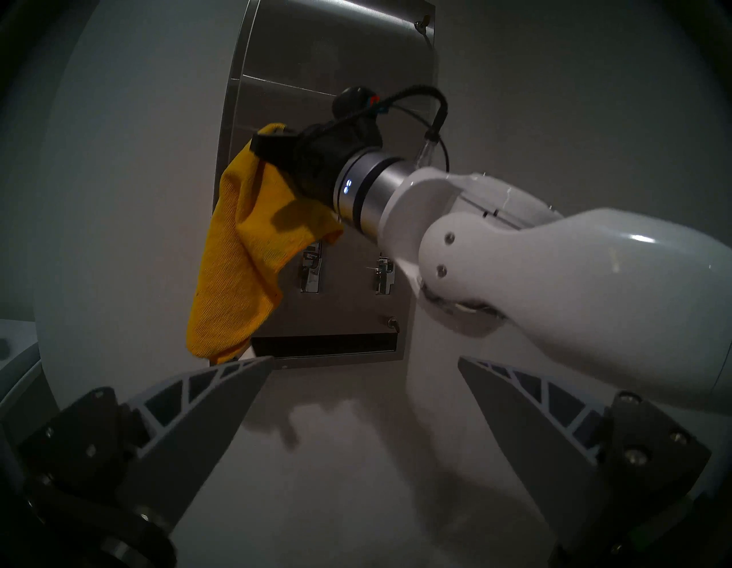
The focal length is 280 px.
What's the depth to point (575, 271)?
Estimated at 10.2cm.
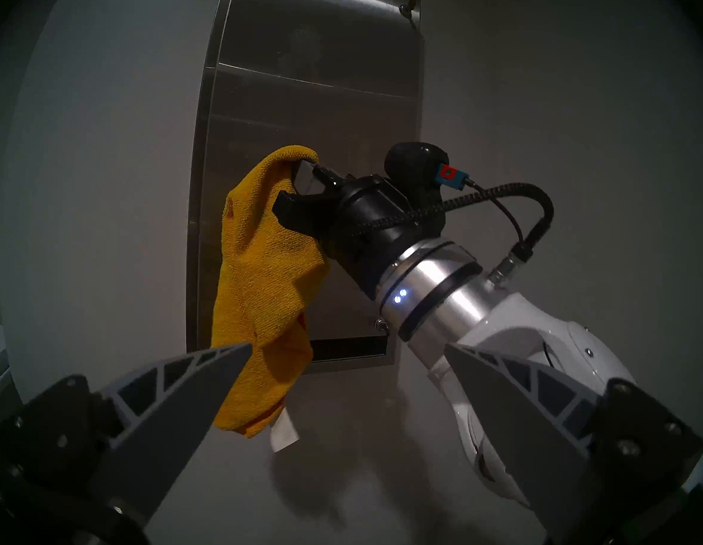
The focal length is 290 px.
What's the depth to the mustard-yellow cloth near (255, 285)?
Estimated at 23.5cm.
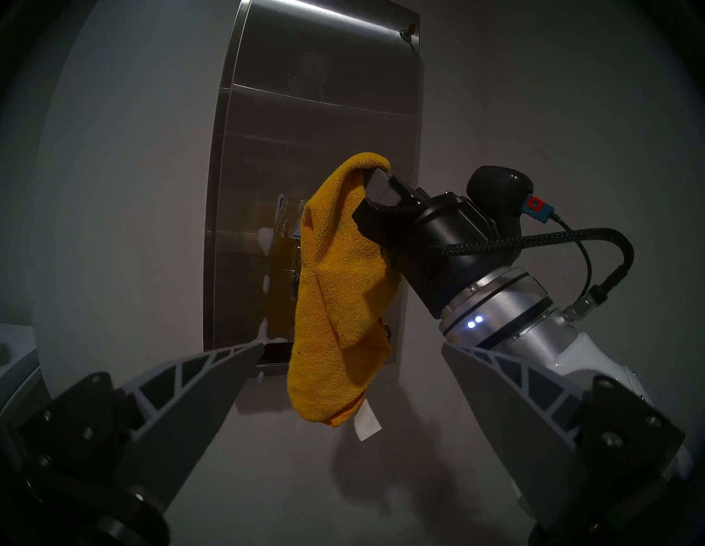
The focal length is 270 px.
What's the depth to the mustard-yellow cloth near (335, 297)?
Estimated at 23.5cm.
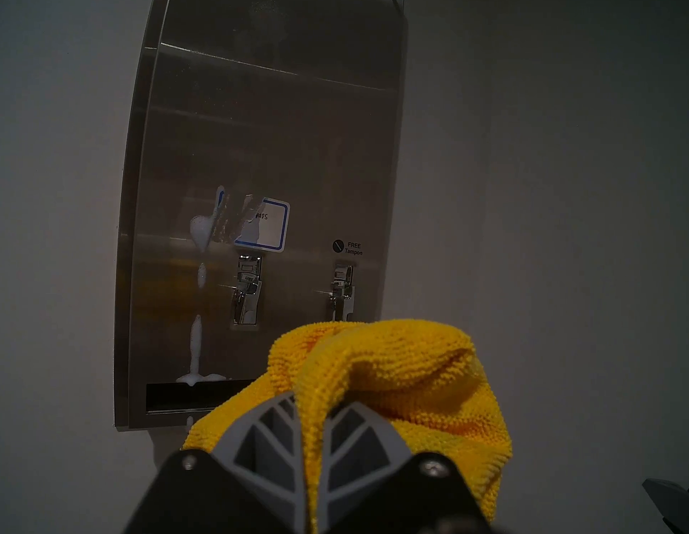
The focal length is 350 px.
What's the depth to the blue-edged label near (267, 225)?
Estimated at 40.1cm.
